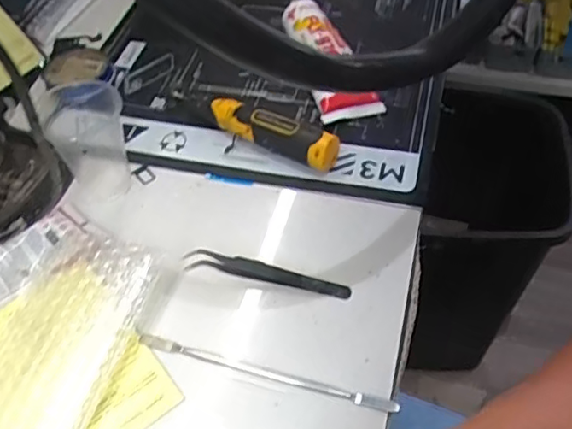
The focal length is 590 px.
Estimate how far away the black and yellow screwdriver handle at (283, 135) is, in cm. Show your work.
Edge pixels: (210, 103), (338, 156)
True span across the line of sight ≈ 11.3 cm
Apparent span = √((338 − 210)² + (156 − 103)²) = 139 px
Distance = focal length × true span / apparent span = 590 × 11.3 / 139 = 48.0 cm
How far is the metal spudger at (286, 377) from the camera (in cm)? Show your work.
Edge pixels: (140, 338), (400, 409)
True span across the line of sight ≈ 16.8 cm
Apparent span = √((400 − 140)² + (409 − 338)²) = 270 px
Distance = focal length × true span / apparent span = 590 × 16.8 / 270 = 36.7 cm
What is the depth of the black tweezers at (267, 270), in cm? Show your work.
Edge pixels: (182, 256), (350, 288)
True span across the line of sight ≈ 12.0 cm
Apparent span = √((350 − 182)² + (288 − 256)²) = 171 px
Distance = focal length × true span / apparent span = 590 × 12.0 / 171 = 41.4 cm
